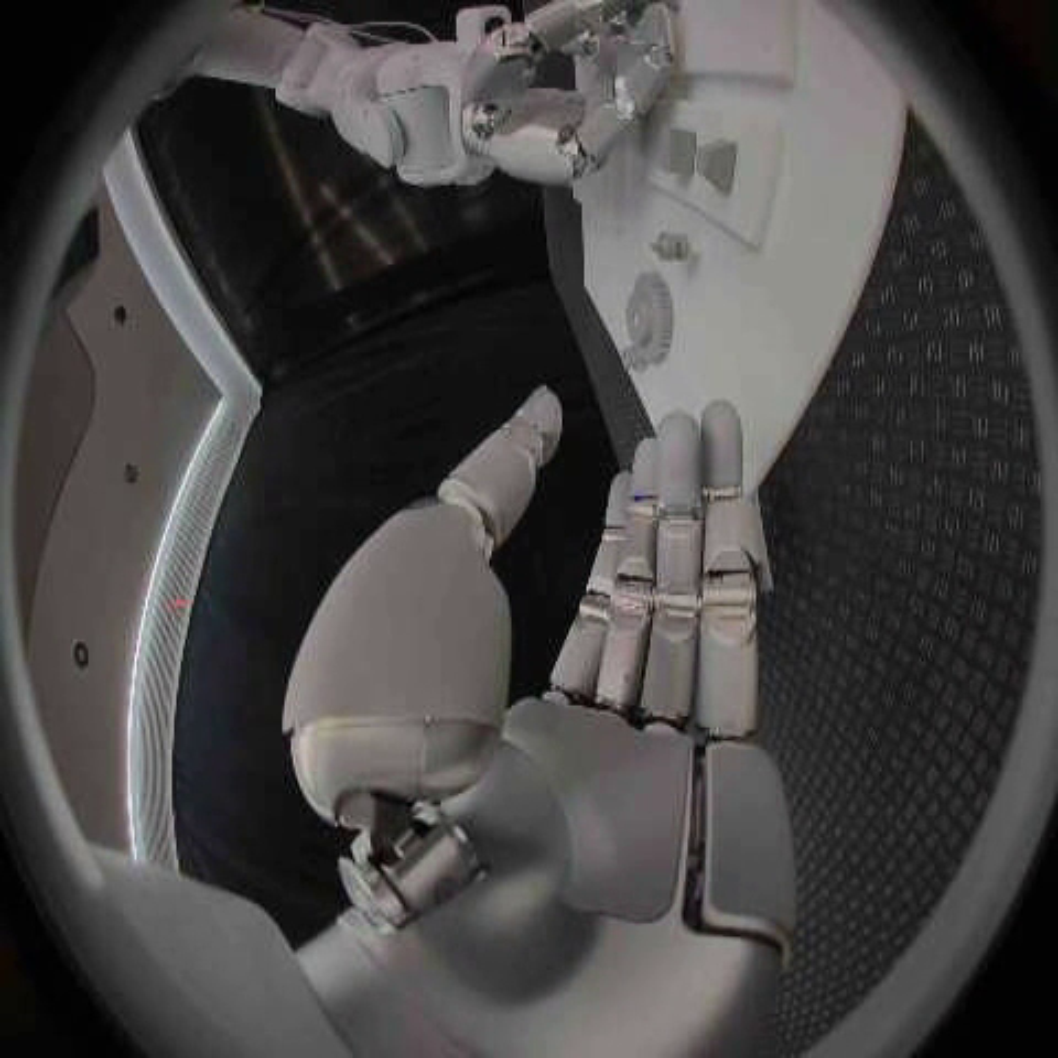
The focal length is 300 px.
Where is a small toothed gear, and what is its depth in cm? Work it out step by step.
Position in the image: (649, 314)
Opposite edges: (645, 366), (654, 271)
Size in pixels = sqrt((654 - 645)^2 + (366 - 271)^2) = 95 px
True size: about 6.3 cm
Distance = focal length * true size / size in pixels = 300 * 6.3 / 95 = 19.9 cm
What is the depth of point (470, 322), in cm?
131.1
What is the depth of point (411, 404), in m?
1.146
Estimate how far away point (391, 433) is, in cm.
110.2
